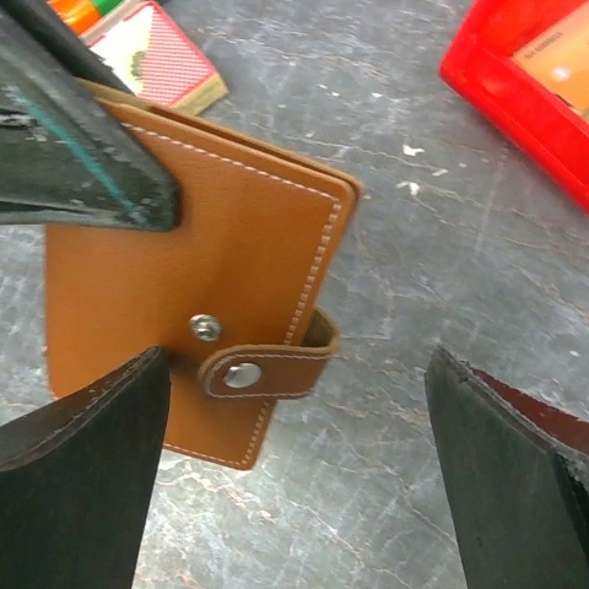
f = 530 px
In the image, the sideways direction away from the red patterned box at (155, 55) for the gripper is right.
In the image, the sideways direction away from the holder at (155, 263) for the gripper is right.
toward the red patterned box at (155, 55), the camera-relative depth direction for the holder at (155, 263): farther
Along the image's vertical axis, the holder at (155, 263) is displaced from the red patterned box at (155, 55) in this direction: down.
